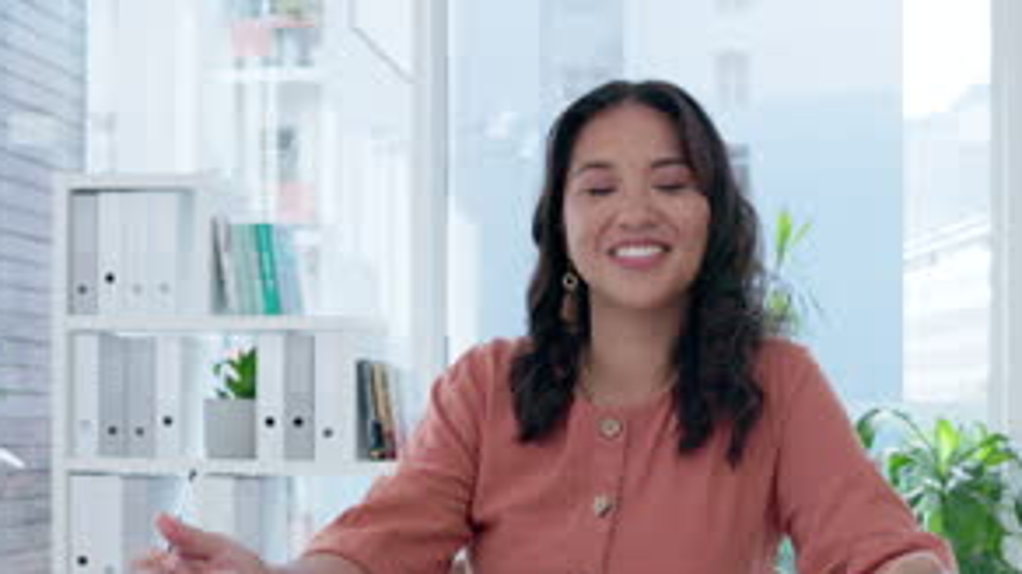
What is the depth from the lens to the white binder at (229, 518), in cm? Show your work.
Edges: (254, 477), (254, 550)
Physical size across the line of sight ≈ 16.9 cm
Size in pixels = 550 - 477 = 73 px
Focal length ≈ 1390 px
Distance from the camera = focal length · physical size / size in pixels = 1390 · 16.9 / 73 = 321.8 cm
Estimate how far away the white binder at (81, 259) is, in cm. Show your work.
Edges: (82, 189), (80, 314)
Physical size across the line of sight ≈ 29.0 cm
Size in pixels = √((82 - 80)² + (314 - 189)²) = 125 px
Distance from the camera = focal length · physical size / size in pixels = 1390 · 29.0 / 125 = 322.5 cm
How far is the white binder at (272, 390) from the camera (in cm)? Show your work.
Edges: (271, 334), (269, 462)
Physical size across the line of sight ≈ 29.1 cm
Size in pixels = √((271 - 269)² + (462 - 334)²) = 128 px
Distance from the camera = focal length · physical size / size in pixels = 1390 · 29.1 / 128 = 316.0 cm
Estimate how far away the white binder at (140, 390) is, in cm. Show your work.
Edges: (140, 338), (140, 458)
Physical size across the line of sight ≈ 28.4 cm
Size in pixels = 458 - 338 = 120 px
Distance from the camera = focal length · physical size / size in pixels = 1390 · 28.4 / 120 = 329.0 cm
